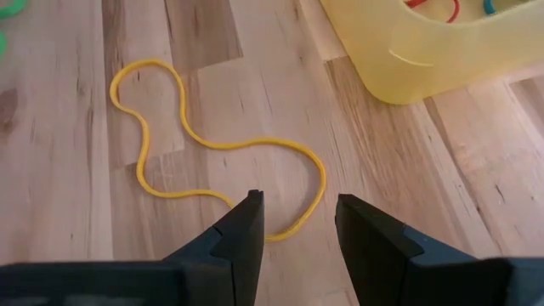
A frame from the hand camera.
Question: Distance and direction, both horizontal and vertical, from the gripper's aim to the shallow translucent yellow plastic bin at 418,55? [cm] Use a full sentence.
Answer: Lining the jaws up with the shallow translucent yellow plastic bin at 418,55 requires a translation of 4.1 cm right and 5.5 cm up.

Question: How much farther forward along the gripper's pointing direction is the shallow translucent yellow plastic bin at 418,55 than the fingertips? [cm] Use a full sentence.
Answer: Along the tool axis, the shallow translucent yellow plastic bin at 418,55 sits beyond the tool tip by 1.1 cm.

